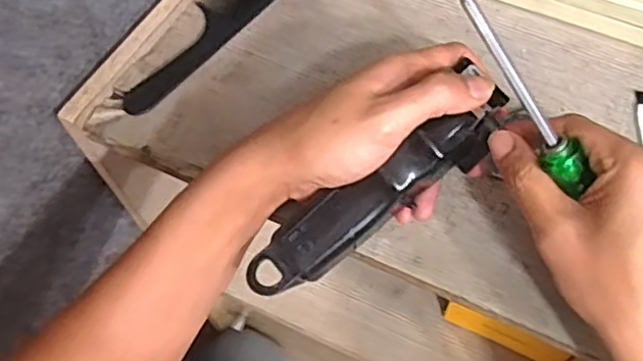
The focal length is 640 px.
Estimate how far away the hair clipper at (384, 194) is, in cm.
36.6
